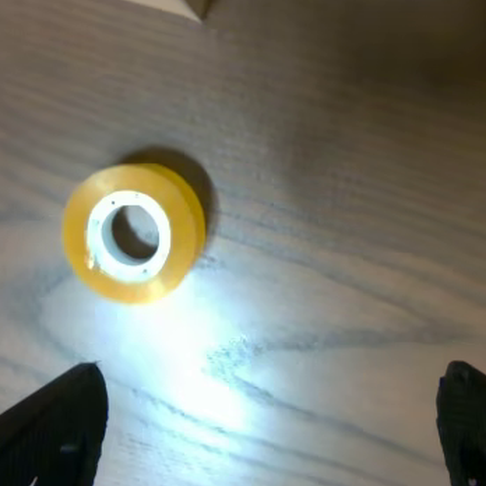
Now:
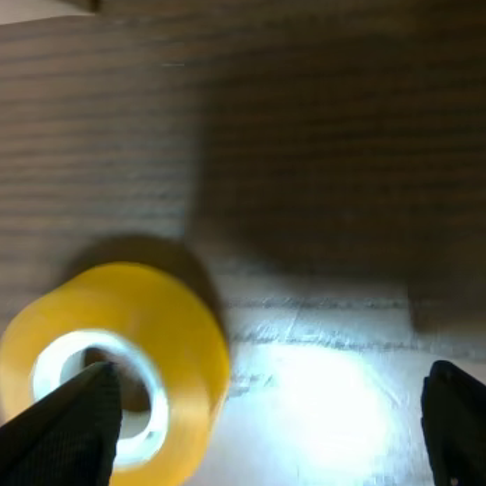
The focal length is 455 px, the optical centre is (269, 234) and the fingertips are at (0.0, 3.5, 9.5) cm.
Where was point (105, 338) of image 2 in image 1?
[146, 201]
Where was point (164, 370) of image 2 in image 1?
[172, 232]
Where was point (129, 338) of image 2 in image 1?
[160, 205]
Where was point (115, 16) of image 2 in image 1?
[212, 26]
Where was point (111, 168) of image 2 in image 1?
[176, 108]
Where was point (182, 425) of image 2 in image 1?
[169, 270]
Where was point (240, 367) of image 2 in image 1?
[208, 251]
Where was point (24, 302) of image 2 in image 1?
[87, 169]
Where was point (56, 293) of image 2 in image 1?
[120, 167]
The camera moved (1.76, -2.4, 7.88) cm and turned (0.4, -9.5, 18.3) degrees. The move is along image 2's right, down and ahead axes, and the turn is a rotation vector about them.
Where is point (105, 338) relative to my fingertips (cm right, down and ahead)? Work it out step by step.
Same point in image 1: (146, 201)
Lens distortion: small
Corrected for the turn = (146, 201) rotated by (-0.4, 9.5, -18.3) degrees = (220, 232)
Disparity in x = 220 − 105 = 115 px
Pixels from centre = 220 − 269 = -49 px
Depth = (focal length × move right − pixels from centre × move ahead) ÷ disparity = (455 × 1.76 − (-49) × 7.88) ÷ 115 = (800.8 − (-386.12)) ÷ 115 = 1186.92 ÷ 115 = 10.3 cm
Right of the camera = (x − centre x) × depth ÷ focal length = (105 − 269) × 10.3 ÷ 455 = -3.7 cm
Down from the camera = (y − centre y) × depth ÷ focal length = (338 − 234) × 10.3 ÷ 455 = 2.4 cm
From the fingertips = (right, down, depth) − fingertips = (-3.7, 2.4, 10.3) − (0.0, 3.5, 9.5) = (-3.7, -1.1, 0.8) cm
Between the fingers? maybe
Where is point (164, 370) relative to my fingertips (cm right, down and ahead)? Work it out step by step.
Same point in image 1: (172, 232)
Lens distortion: small
Corrected for the turn = (172, 232) rotated by (-0.4, 9.5, -18.3) degrees = (252, 253)
Disparity in y = 253 − 370 = -117 px
Pixels from centre = 253 − 234 = 19 px
Depth = (focal length × move down − pixels from centre × move ahead) ÷ disparity = (455 × (-2.4) − 19 × 7.88) ÷ (-117) = (-1092 − 149.72) ÷ (-117) = -1241.72 ÷ (-117) = 10.6 cm
Right of the camera = (x − centre x) × depth ÷ focal length = (164 − 269) × 10.6 ÷ 455 = -2.4 cm
Down from the camera = (y − centre y) × depth ÷ focal length = (370 − 234) × 10.6 ÷ 455 = 3.2 cm
From the fingertips = (right, down, depth) − fingertips = (-2.4, 3.2, 10.6) − (0.0, 3.5, 9.5) = (-2.4, -0.3, 1.1) cm
Between the fingers? maybe
